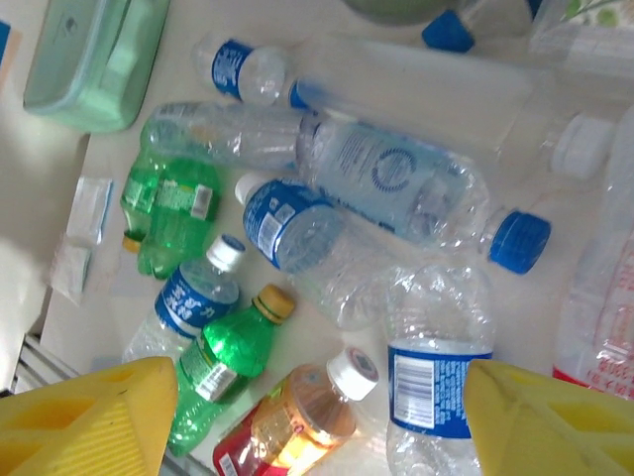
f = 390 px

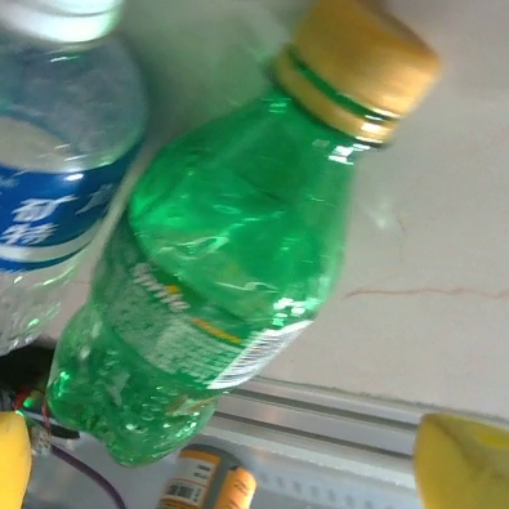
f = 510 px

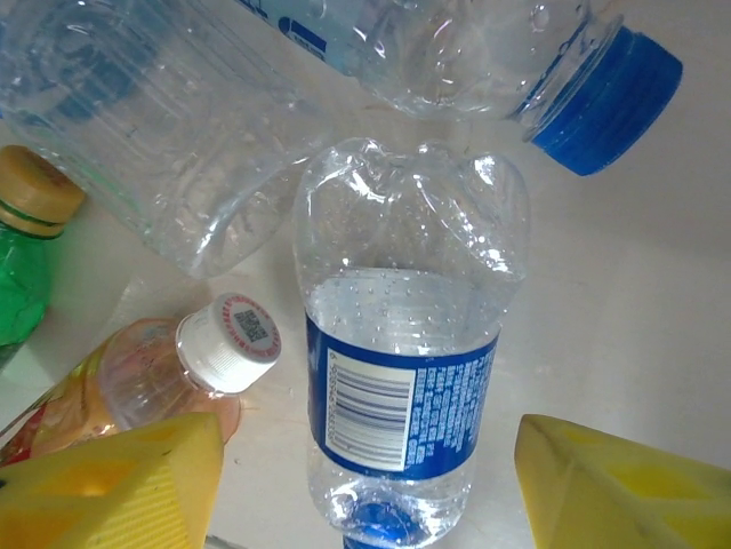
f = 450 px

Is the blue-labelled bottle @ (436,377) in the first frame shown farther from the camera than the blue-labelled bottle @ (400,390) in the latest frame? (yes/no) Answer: yes
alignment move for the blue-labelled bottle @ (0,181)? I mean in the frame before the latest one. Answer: 4.7 centimeters to the left; 3.9 centimeters up
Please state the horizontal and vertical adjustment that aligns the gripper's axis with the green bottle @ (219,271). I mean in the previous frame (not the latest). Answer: 0.1 centimeters to the left; 1.8 centimeters up
